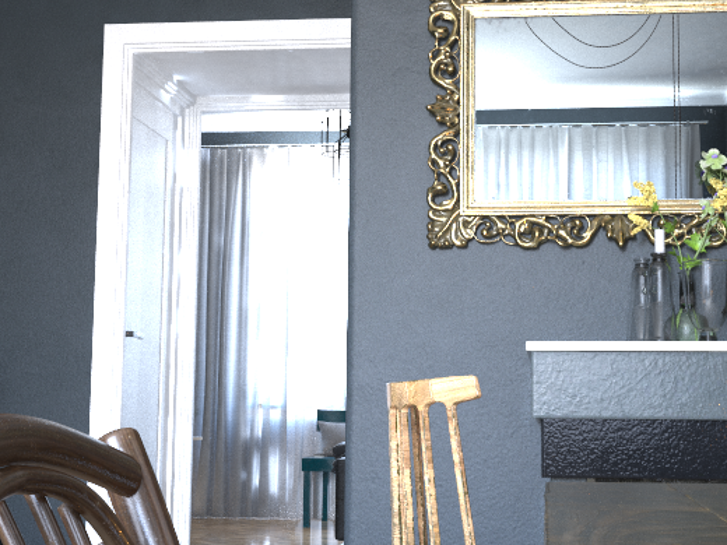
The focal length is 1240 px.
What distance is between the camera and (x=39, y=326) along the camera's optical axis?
4759 mm

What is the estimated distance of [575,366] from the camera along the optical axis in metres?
2.73

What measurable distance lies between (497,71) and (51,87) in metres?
2.14

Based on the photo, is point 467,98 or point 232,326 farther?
point 232,326

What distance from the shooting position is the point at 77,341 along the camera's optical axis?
4.73 metres

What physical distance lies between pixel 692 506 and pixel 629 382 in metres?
1.48

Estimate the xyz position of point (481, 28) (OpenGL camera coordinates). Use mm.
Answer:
(330, 681, -3443)

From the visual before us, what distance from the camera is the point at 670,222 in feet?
10.8

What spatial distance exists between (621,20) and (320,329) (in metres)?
6.00

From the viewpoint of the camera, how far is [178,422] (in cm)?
556

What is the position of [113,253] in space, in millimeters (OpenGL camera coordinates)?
(-936, 71, -4708)

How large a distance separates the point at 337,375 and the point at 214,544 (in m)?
2.02

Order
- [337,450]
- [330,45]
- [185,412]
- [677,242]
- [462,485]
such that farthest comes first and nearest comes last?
1. [337,450]
2. [185,412]
3. [330,45]
4. [677,242]
5. [462,485]

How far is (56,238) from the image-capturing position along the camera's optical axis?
4.78 m

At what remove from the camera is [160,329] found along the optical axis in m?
5.42

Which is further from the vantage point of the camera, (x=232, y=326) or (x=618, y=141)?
(x=232, y=326)

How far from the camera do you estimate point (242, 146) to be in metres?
9.45

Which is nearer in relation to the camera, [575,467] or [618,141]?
[575,467]

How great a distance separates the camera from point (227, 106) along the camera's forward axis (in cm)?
572

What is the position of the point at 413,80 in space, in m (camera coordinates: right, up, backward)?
(0.14, 0.54, -3.48)

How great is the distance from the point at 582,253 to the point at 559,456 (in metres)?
0.79

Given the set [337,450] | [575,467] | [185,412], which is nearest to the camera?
[575,467]

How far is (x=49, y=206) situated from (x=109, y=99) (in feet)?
1.53
